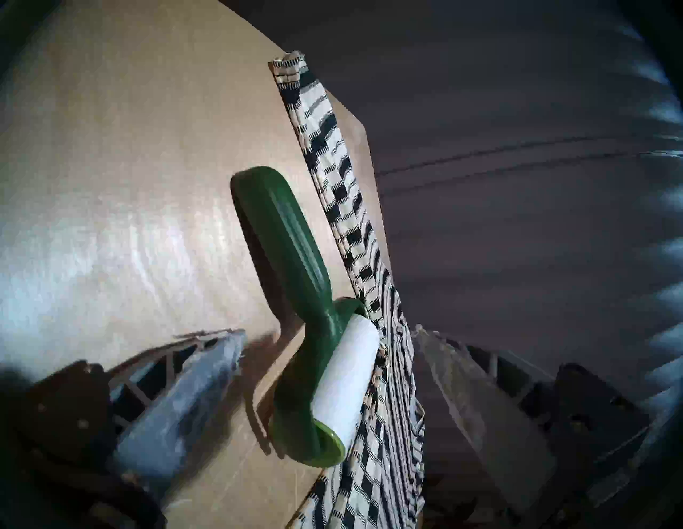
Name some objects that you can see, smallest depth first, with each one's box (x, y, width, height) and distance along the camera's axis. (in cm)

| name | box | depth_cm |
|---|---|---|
| green lint roller | [233, 167, 146, 300] | 13.0 |
| black white striped cloth | [273, 52, 151, 477] | 27.8 |

